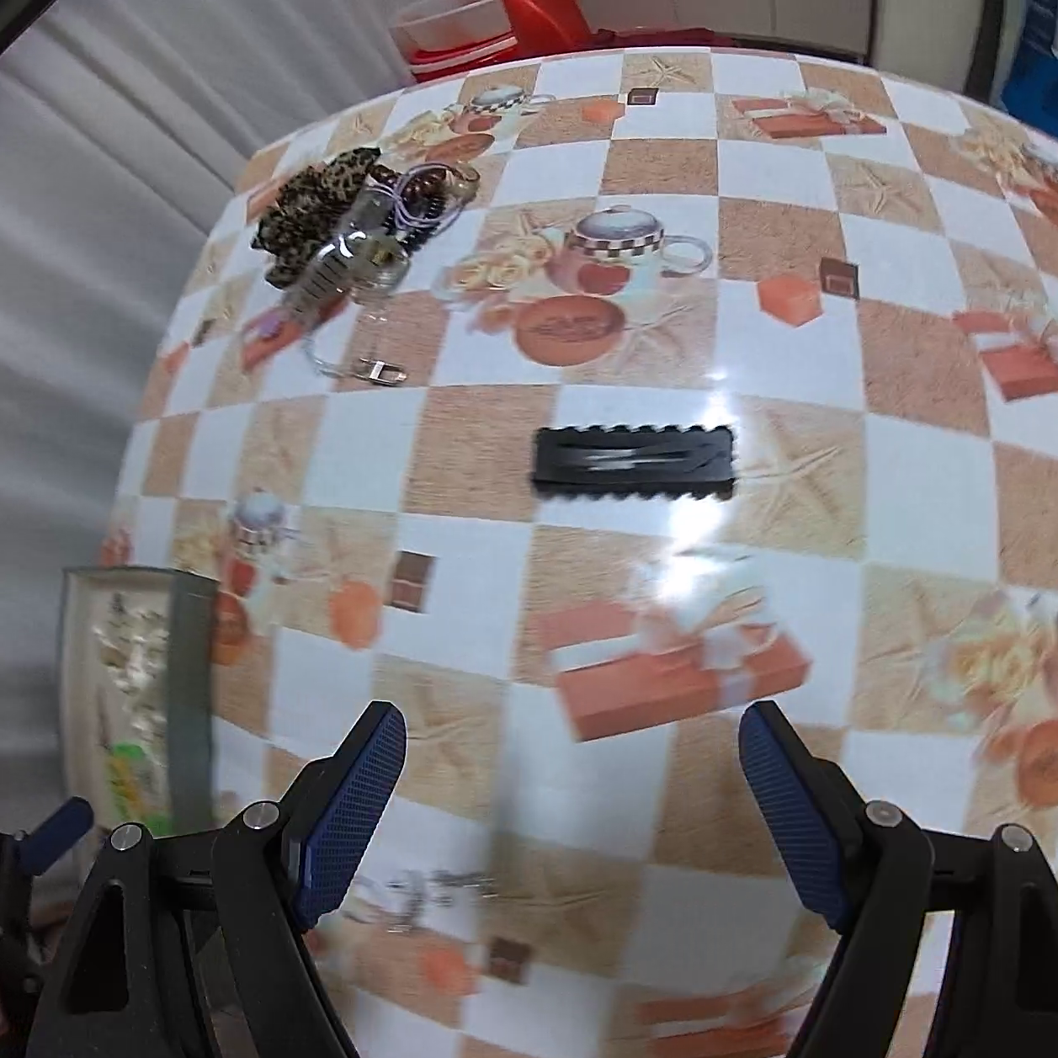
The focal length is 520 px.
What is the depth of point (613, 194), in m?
0.23
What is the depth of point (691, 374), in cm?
20.4
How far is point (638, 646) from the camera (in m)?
0.19
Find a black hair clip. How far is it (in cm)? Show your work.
Pixel: (634, 465)
Edge pixels: (532, 461), (733, 462)
Size in the image = √((733 - 532)² + (462 - 461)²) = 201 px
Real size ≈ 7.9 cm
Depth = focal length × real size / size in the image = 520 × 7.9 / 201 = 20.4 cm
